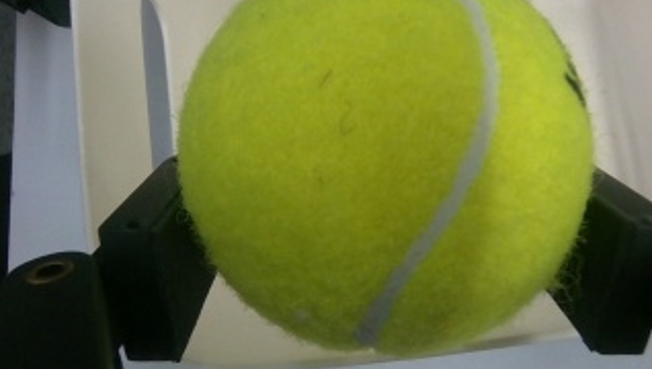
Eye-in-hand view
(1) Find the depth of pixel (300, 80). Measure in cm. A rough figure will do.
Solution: Approximately 6 centimeters.
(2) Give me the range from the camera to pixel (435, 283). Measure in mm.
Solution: Around 58 millimeters.
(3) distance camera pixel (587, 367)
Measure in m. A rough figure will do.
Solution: 0.24 meters from the camera.
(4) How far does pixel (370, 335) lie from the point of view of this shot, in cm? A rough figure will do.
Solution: Roughly 6 centimeters from the viewpoint.
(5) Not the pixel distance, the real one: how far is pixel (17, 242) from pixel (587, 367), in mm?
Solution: Looks like 337 millimeters.
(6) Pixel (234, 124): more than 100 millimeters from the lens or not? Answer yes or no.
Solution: no
